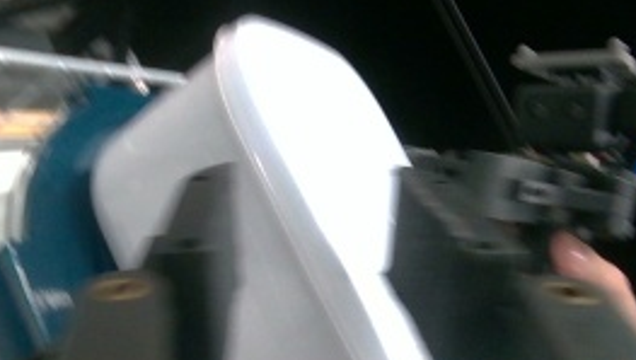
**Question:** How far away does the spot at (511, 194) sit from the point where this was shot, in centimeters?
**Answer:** roughly 20.5 cm

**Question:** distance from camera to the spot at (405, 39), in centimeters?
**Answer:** roughly 106.7 cm

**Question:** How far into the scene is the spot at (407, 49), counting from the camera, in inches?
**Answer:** roughly 42.1 in

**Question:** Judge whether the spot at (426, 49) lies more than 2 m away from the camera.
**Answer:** no

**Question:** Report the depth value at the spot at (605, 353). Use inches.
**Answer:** roughly 2.5 in

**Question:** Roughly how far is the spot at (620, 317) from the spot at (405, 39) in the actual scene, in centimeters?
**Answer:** roughly 104.5 cm

